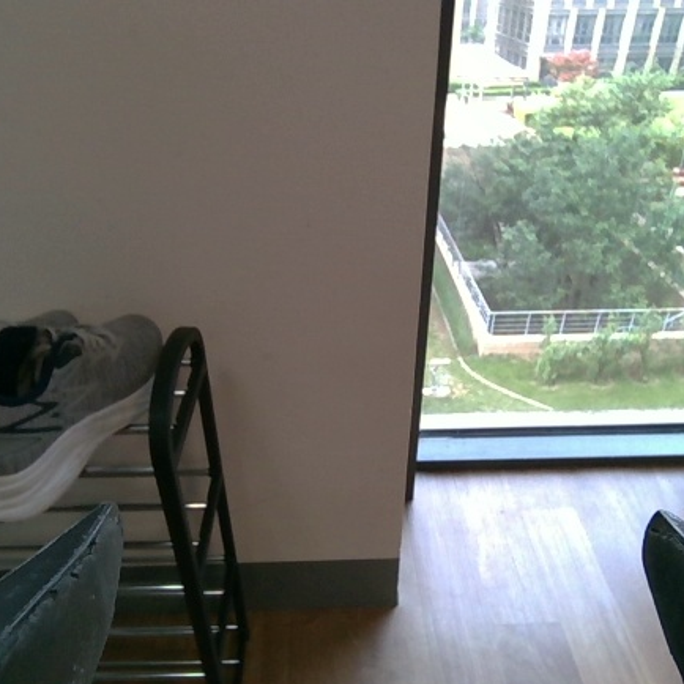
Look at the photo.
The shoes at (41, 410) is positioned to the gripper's left.
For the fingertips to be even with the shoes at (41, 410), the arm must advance 12 in.
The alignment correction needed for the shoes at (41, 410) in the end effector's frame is 8 in to the left and 7 in down.
